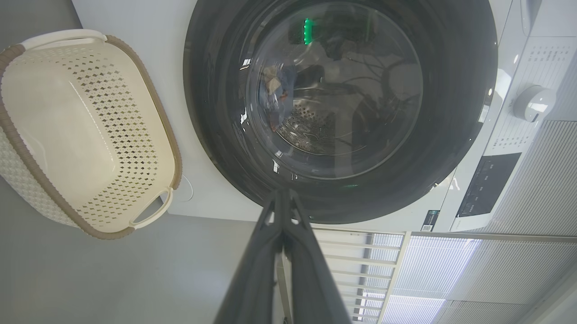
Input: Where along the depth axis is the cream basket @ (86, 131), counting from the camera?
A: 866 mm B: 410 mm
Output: B
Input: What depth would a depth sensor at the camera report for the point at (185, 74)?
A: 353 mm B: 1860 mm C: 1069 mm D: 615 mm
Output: A
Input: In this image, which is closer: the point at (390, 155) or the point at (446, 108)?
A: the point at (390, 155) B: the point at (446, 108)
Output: B
